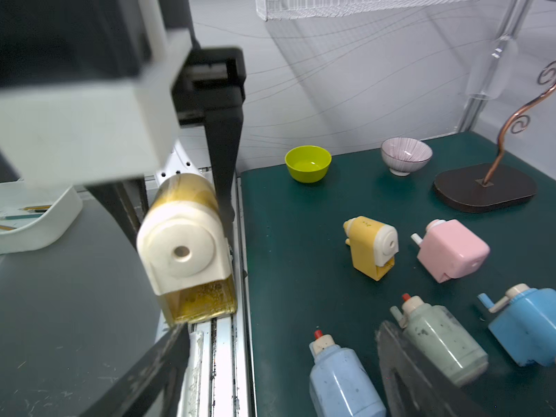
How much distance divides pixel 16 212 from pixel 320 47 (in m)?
0.80

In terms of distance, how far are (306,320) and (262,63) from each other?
1.643ft

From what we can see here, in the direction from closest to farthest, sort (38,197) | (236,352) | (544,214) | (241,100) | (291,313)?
(241,100) → (236,352) → (291,313) → (544,214) → (38,197)

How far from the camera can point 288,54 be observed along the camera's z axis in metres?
0.52

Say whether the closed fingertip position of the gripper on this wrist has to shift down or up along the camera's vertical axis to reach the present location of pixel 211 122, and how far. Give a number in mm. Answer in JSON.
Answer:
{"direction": "up", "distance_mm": 90}

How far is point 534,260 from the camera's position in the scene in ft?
1.33

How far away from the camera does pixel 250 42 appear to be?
19.62 inches

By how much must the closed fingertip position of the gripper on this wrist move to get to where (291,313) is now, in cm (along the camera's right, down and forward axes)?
(2.0, 10.4, 27.0)

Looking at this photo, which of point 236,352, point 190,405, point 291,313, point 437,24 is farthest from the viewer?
point 437,24

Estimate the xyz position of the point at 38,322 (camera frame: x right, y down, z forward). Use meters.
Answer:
(-0.374, 0.165, 0.374)

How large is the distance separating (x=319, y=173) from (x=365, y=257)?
0.794 ft

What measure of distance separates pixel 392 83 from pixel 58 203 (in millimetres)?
805

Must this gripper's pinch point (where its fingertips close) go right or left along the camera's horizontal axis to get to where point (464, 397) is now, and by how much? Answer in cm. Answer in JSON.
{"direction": "right", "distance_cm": 4.6}

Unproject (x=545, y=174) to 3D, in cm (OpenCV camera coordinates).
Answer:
(66.4, -7.9, 56.9)

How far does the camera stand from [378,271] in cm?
37.5

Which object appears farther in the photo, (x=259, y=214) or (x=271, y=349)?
(x=259, y=214)

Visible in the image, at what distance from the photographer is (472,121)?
2.276ft

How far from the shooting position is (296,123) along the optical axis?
2.019ft

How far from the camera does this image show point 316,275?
410 mm

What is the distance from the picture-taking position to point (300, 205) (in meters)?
0.54

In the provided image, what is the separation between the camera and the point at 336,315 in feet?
1.18

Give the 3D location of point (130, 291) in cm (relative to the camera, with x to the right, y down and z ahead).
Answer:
(-25.1, 13.2, 40.4)

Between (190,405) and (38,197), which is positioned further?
(38,197)

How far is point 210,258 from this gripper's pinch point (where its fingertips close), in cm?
6.4

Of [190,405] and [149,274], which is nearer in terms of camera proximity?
[149,274]

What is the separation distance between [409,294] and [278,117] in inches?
18.22

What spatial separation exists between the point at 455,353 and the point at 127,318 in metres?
0.44
